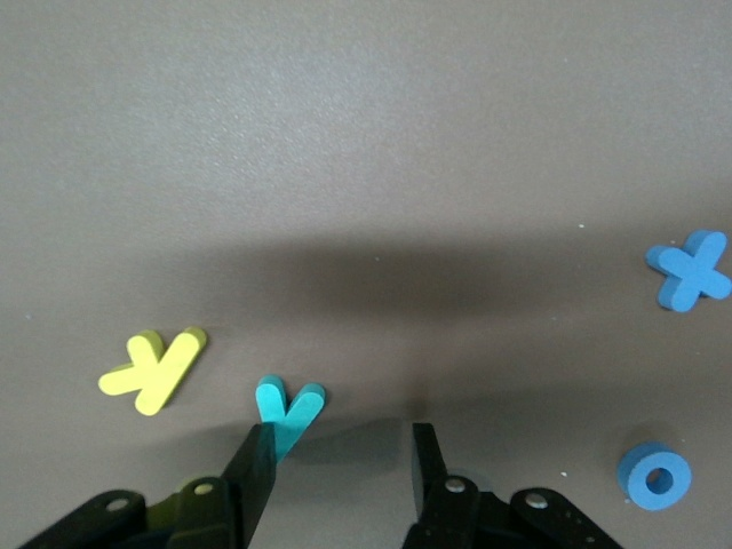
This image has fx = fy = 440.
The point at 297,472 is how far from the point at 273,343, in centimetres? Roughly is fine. 5 cm.
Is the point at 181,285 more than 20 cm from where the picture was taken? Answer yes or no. No.
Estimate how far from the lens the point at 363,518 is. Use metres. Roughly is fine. 0.17 m.
